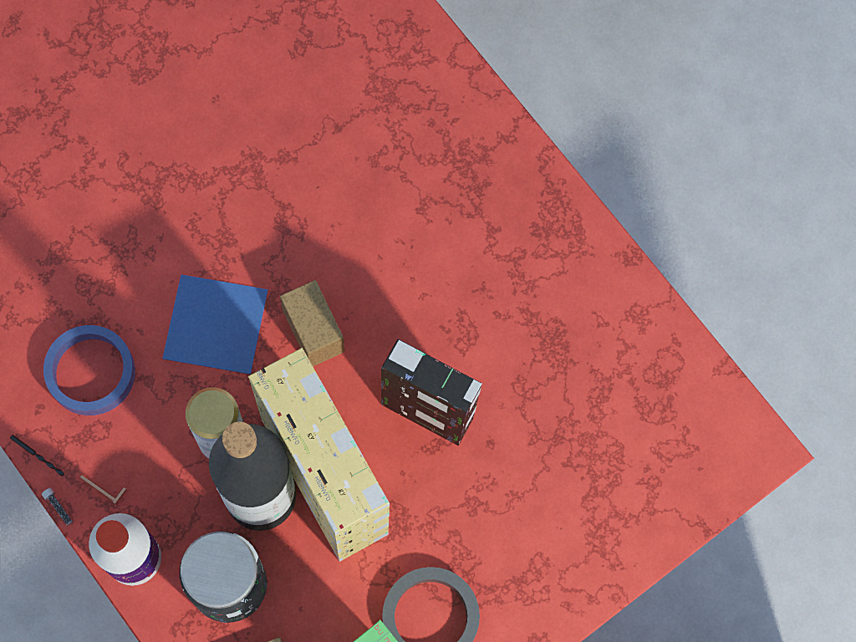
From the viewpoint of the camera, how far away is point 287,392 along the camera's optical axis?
1659 mm

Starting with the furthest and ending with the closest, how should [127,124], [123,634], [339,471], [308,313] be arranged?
[123,634] > [127,124] > [308,313] > [339,471]

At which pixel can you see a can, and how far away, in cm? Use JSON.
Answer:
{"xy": [211, 415], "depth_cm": 172.0}

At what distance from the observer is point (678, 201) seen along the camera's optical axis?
2.797 m

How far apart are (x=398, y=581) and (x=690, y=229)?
46.16 inches

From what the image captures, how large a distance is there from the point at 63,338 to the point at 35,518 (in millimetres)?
853

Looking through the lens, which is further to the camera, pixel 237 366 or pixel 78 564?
pixel 78 564

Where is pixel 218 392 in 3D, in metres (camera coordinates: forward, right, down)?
(1.727, -0.211, 0.072)

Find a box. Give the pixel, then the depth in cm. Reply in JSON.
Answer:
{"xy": [322, 454], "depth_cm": 164.4}

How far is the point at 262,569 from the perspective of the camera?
68.10 inches

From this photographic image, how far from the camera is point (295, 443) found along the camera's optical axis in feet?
5.399

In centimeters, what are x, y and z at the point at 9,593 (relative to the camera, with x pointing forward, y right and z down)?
(259.5, -63.4, 41.3)

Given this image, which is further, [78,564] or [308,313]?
[78,564]

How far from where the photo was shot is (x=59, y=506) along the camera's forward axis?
1.817 m

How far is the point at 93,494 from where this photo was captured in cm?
183.0

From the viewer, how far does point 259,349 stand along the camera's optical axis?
1.879 meters

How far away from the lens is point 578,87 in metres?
2.846

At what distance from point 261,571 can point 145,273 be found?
383mm

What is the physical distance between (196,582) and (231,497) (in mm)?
102
